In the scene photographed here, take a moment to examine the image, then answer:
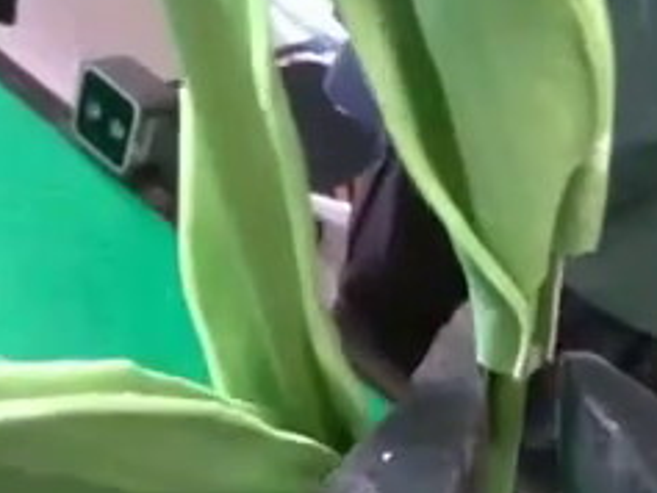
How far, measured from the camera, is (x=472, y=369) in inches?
3.77

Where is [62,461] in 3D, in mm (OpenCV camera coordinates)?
(-21, 18, 77)

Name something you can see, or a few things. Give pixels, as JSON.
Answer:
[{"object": "green tulip stem", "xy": [492, 483]}]

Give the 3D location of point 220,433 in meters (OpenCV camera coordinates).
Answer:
(-0.010, 0.017, 0.084)

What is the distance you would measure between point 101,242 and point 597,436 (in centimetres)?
39.3

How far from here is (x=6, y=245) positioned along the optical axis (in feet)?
1.42

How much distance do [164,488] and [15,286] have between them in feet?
1.17

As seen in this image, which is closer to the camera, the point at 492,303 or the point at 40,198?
the point at 492,303

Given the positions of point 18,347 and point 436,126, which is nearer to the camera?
point 436,126

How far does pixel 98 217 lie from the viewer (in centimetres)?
46.4

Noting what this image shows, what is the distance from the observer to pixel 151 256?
1.483 feet

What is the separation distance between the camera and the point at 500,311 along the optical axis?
0.09m

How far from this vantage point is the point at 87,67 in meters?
0.47

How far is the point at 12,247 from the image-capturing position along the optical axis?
1.422 feet

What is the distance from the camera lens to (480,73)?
8.4 cm

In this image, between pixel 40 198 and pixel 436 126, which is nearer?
pixel 436 126
